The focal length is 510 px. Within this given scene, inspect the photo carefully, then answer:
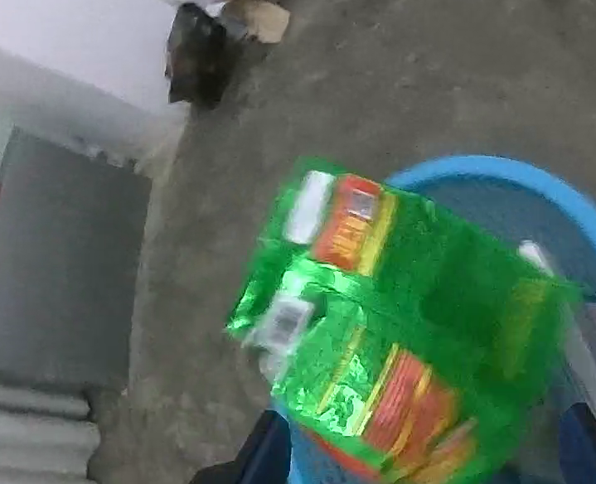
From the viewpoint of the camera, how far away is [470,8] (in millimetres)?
624

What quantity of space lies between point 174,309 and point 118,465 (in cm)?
45.7

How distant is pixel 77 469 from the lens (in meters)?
1.247

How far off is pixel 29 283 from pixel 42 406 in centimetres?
39.5

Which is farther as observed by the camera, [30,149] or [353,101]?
[30,149]

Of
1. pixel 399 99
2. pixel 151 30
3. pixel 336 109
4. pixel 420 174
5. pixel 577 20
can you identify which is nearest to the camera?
pixel 420 174

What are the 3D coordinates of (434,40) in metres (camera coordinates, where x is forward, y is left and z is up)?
(0.657, -0.177, 0.286)

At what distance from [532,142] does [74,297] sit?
1051 millimetres

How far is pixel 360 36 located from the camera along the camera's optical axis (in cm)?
80.0

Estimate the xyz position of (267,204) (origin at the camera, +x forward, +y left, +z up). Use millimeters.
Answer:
(853, 52, 63)

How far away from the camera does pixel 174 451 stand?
0.907m

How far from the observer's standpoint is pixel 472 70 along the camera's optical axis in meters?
0.587

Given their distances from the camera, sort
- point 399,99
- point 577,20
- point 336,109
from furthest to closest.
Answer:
point 336,109 > point 399,99 > point 577,20

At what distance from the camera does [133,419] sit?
3.603ft

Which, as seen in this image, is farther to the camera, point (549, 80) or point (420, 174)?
point (549, 80)

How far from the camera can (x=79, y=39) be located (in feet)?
3.868

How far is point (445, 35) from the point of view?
2.114 ft

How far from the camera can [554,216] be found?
24.5cm

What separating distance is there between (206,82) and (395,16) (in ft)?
1.761

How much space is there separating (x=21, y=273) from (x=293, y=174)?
0.716m

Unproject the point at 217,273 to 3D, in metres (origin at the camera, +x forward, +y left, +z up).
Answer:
(0.924, 0.148, -0.054)

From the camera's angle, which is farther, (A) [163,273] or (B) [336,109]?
(A) [163,273]

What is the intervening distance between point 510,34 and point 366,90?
0.788ft
